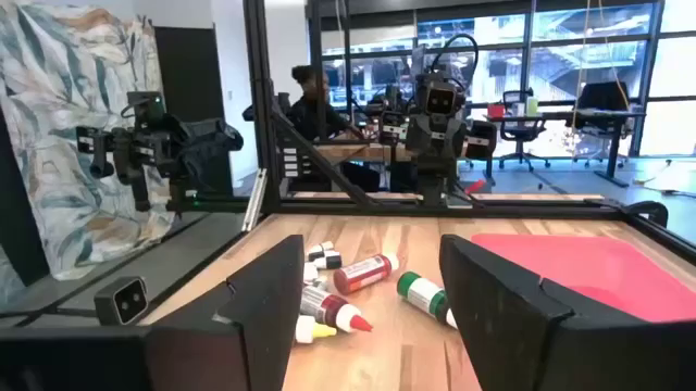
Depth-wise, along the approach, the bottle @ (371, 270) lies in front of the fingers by 32.0 centimetres.
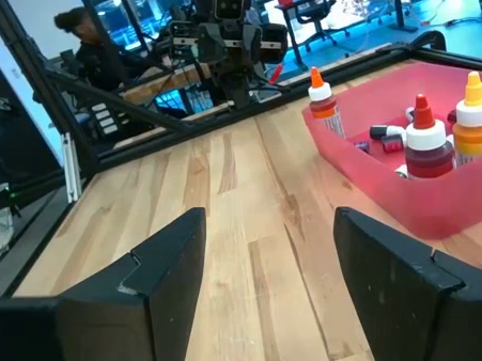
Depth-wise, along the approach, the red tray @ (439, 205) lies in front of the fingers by 14.7 centimetres.
